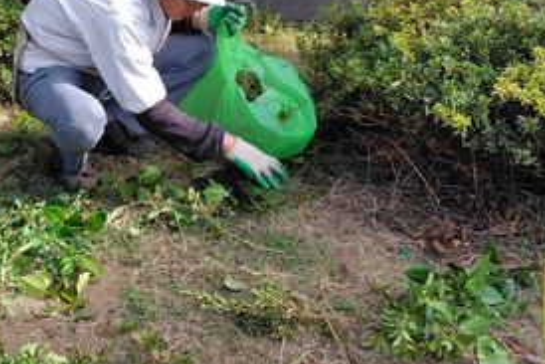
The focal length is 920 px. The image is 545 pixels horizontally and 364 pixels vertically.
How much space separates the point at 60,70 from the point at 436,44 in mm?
1471

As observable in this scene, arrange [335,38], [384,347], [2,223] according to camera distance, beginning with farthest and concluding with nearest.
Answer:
[335,38] > [2,223] > [384,347]

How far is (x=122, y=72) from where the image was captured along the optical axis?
332 centimetres

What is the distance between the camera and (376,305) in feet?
9.63

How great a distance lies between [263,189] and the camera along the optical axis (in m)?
3.51

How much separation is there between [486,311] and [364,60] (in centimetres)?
118

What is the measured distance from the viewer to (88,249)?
3.17 meters

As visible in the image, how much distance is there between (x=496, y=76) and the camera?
10.8 ft

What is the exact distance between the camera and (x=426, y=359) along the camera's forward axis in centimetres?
268

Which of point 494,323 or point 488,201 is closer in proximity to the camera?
point 494,323

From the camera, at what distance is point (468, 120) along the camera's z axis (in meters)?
3.12

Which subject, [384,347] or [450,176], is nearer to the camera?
[384,347]

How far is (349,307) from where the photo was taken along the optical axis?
290 centimetres

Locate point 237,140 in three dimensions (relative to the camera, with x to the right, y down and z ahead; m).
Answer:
(-0.13, -0.16, 3.47)

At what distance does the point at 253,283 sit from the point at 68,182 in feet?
3.38

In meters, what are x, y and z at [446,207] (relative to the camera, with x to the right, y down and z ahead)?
(0.64, 0.09, 3.48)

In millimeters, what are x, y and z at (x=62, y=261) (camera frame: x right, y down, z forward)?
(-699, 265, 3051)

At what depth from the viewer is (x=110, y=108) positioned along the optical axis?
389 cm

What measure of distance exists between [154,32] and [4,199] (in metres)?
0.87

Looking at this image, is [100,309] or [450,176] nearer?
[100,309]

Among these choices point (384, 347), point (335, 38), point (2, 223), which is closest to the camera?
point (384, 347)

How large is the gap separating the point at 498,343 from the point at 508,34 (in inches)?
48.7

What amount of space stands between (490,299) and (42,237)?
1.50m
